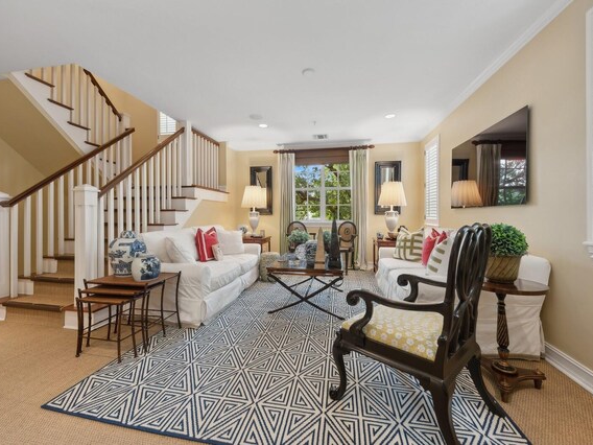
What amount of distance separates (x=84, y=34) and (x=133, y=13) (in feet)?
2.01

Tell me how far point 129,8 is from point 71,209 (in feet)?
9.13

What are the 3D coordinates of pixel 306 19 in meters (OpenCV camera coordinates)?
(0.07, -1.54, 2.01)

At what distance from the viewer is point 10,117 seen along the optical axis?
334cm

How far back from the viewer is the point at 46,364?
6.27 ft

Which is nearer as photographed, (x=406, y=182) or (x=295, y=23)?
(x=295, y=23)

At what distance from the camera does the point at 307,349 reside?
217 cm

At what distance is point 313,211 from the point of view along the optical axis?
575cm

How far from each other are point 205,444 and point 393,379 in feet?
3.94

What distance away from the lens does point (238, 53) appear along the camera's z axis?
2.42 metres

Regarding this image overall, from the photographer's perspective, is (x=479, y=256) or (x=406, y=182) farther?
(x=406, y=182)

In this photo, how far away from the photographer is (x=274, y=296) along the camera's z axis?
354 cm

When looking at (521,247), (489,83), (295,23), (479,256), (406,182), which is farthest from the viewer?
(406,182)

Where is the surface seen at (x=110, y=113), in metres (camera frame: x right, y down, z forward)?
(-3.09, -1.81, 4.32)

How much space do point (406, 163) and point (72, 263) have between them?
219 inches

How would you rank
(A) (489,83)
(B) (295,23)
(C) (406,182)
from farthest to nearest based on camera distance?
(C) (406,182), (A) (489,83), (B) (295,23)

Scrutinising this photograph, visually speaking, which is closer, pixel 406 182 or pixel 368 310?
pixel 368 310

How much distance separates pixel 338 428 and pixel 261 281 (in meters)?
3.00

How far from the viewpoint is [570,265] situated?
6.13ft

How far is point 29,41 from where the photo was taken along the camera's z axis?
7.43ft

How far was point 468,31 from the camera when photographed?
7.12 ft

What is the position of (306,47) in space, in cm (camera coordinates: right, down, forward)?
(8, -154, 234)

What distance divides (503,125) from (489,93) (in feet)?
1.82
